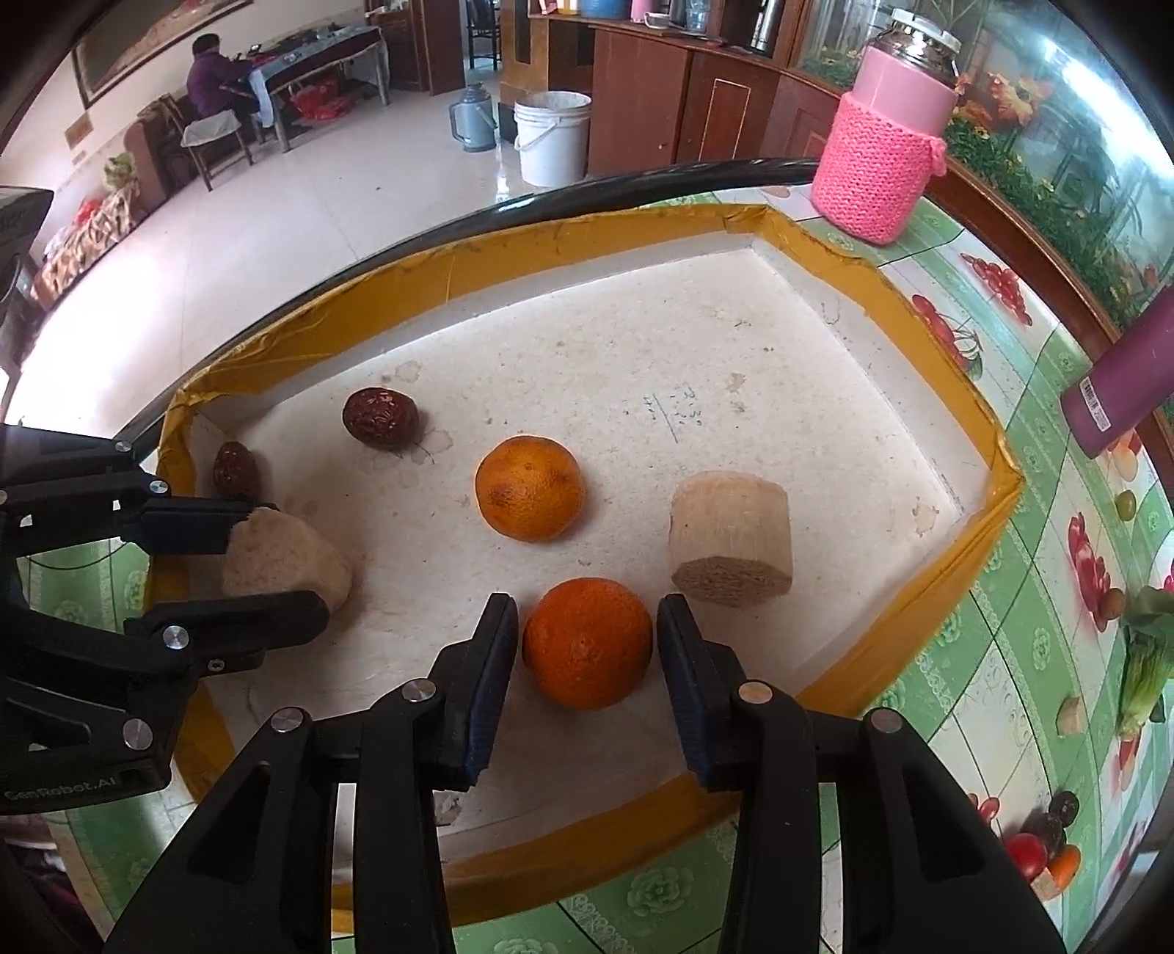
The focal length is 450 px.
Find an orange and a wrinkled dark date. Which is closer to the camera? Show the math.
Orange: at (588, 634), depth ≈ 10.2 cm
Wrinkled dark date: at (381, 419), depth ≈ 14.1 cm
Compare the depths: 10.2 < 14.1
Closer: orange
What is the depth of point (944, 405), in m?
0.142
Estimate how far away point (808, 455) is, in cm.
16.0
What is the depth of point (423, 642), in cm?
12.7
